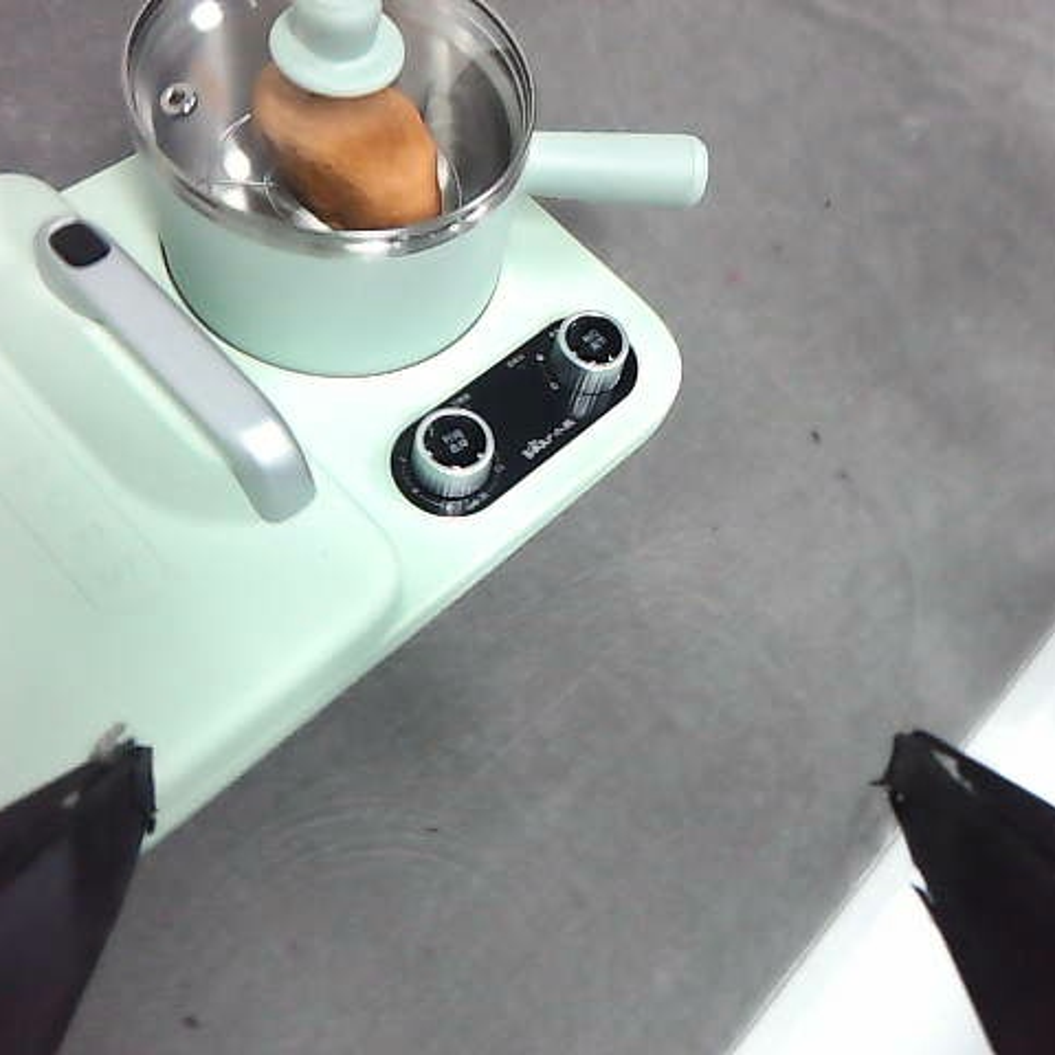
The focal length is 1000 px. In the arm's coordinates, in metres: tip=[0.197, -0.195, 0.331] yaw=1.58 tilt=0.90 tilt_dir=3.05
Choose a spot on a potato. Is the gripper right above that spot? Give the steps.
Potato: at (352, 146)
Spot straight below the gripper: (429, 1008)
Offset right in the image: about -0.047 m
Offset up in the image: about 0.285 m
Image right, in the arm's axes = (cos(yaw), sin(yaw)) = (cos(1.58), sin(1.58)) = (-0.009, 1.000)
Image up, in the arm's axes = (-sin(yaw), cos(yaw)) = (-1.000, -0.009)
Move = offset right * image right + offset up * image up = -0.047 * (-0.009, 1.000) + 0.285 * (-1.000, -0.009) = (-0.285, -0.050) m
Target = tip + move = (0.197, -0.195) + (-0.285, -0.050) = (-0.088, -0.245) m
Distance to move = sqrt((-0.285)^2 + (-0.050)^2) = 0.289 m
Lined up (within 0.02 m)? 0.289 >= 0.02, so no
